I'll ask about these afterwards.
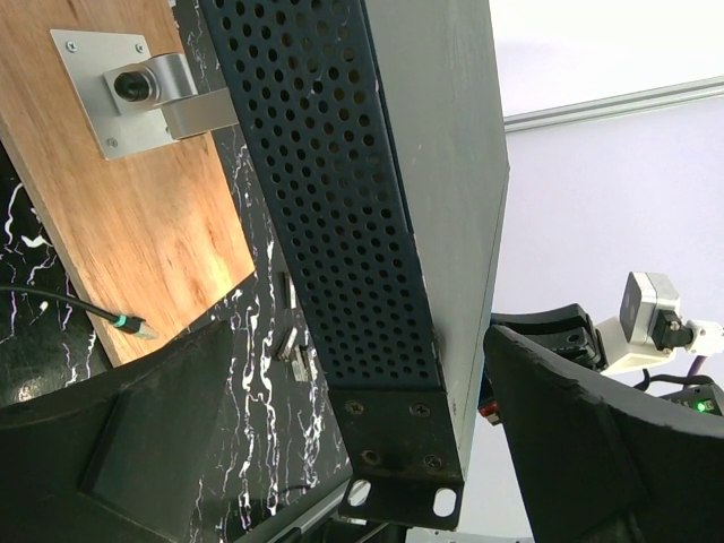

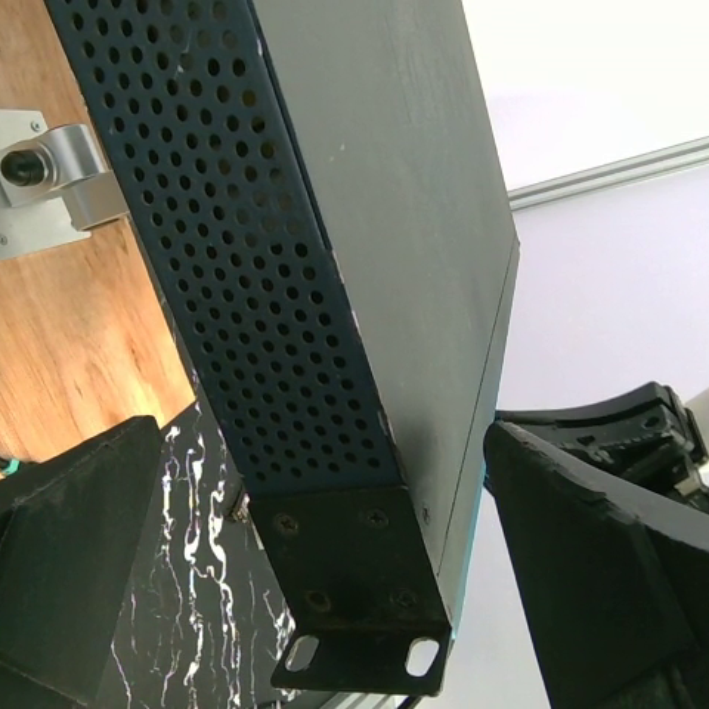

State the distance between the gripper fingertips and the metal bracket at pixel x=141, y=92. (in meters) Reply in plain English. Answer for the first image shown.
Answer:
It measures 0.324 m.
